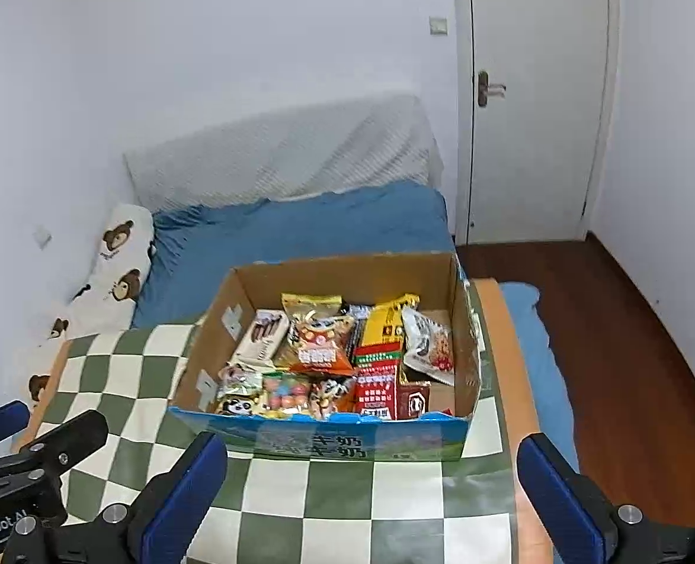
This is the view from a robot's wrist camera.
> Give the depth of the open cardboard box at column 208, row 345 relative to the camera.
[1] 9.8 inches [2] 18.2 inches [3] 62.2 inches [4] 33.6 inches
[2]
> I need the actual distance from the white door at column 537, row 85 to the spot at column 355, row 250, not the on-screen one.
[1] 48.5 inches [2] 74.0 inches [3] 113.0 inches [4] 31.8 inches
[1]
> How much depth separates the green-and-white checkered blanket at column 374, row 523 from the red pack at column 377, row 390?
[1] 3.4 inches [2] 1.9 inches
[1]
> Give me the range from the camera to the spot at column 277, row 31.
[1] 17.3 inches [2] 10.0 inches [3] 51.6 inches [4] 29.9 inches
[3]
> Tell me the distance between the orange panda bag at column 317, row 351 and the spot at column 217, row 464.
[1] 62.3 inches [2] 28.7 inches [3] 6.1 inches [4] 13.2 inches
[4]
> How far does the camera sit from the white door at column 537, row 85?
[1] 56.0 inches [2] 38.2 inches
[1]
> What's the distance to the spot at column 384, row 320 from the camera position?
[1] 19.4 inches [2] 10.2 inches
[1]
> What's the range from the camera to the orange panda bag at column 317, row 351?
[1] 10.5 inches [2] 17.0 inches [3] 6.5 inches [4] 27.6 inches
[2]
